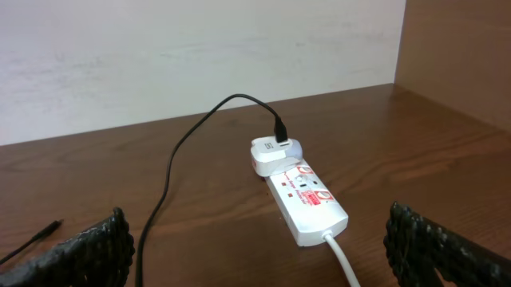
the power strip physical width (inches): 2.5
